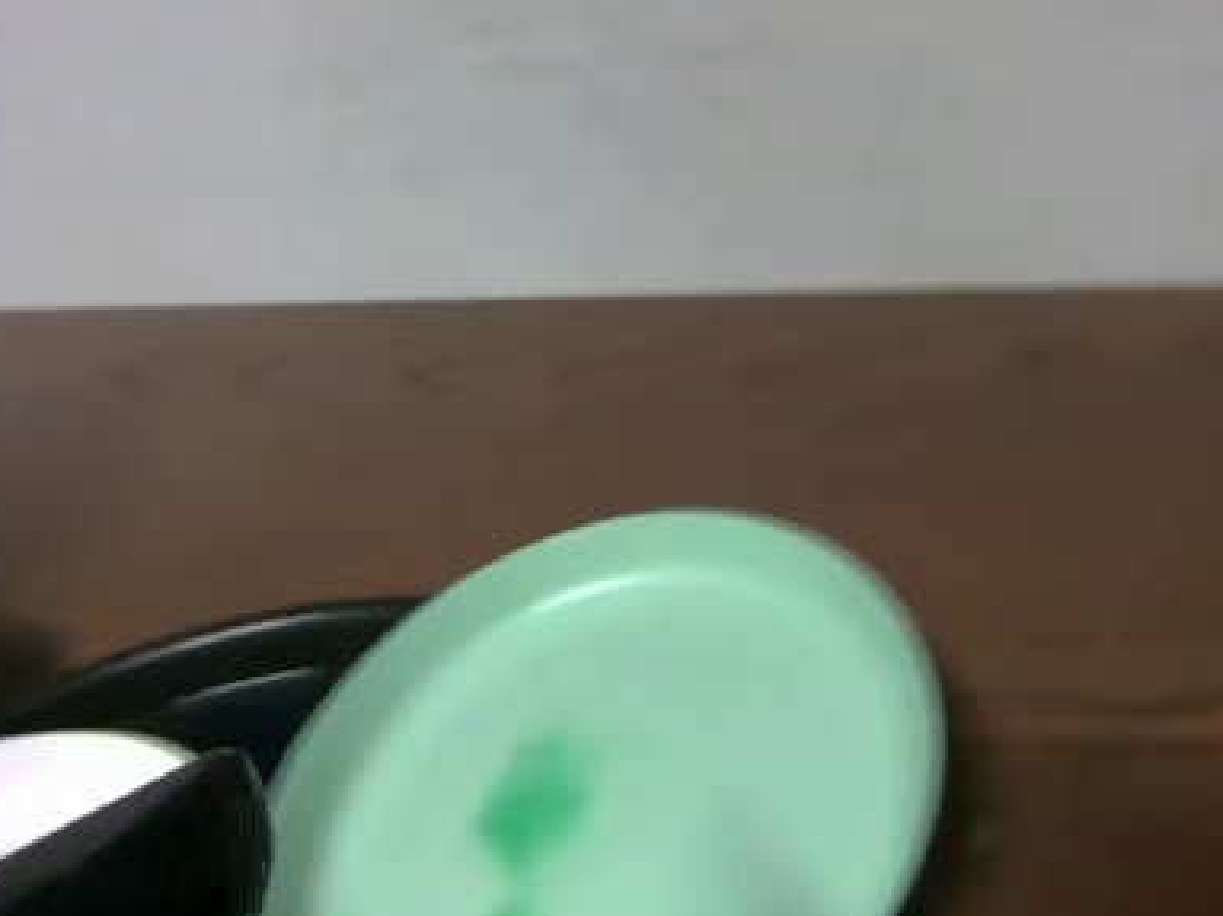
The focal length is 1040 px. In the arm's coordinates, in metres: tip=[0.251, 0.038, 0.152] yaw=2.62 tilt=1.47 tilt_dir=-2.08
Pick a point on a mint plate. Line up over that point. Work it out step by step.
Mint plate: at (601, 818)
Spot straight below the gripper: below the image
Offset right in the image: about -0.063 m
Offset up in the image: about 0.123 m
Image right, in the arm's axes = (cos(yaw), sin(yaw)) = (cos(2.62), sin(2.62)) = (-0.867, 0.498)
Image up, in the arm's axes = (-sin(yaw), cos(yaw)) = (-0.498, -0.867)
Move = offset right * image right + offset up * image up = -0.063 * (-0.867, 0.498) + 0.123 * (-0.498, -0.867) = (-0.007, -0.138) m
Target = tip + move = (0.251, 0.038) + (-0.007, -0.138) = (0.244, -0.100) m
Length of the move = sqrt((-0.007)^2 + (-0.138)^2) = 0.138 m
Lined up before the move (within 0.02 m)? 0.138 >= 0.02, so no
